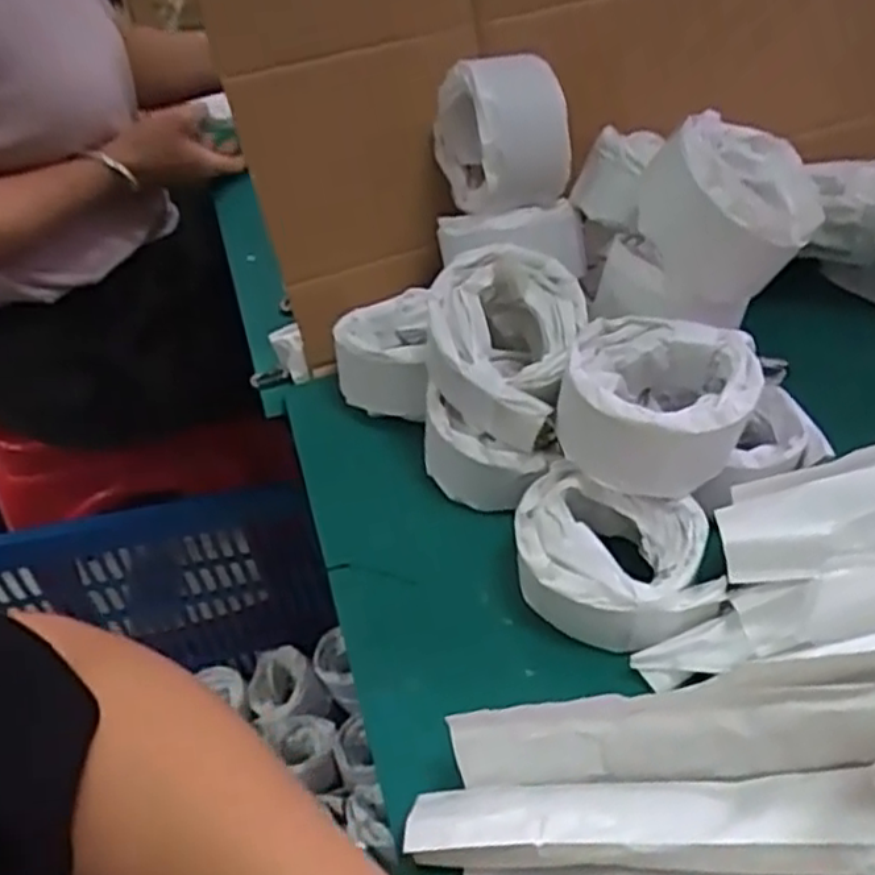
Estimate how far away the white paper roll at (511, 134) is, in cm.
52.2
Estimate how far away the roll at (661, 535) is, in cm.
44.4
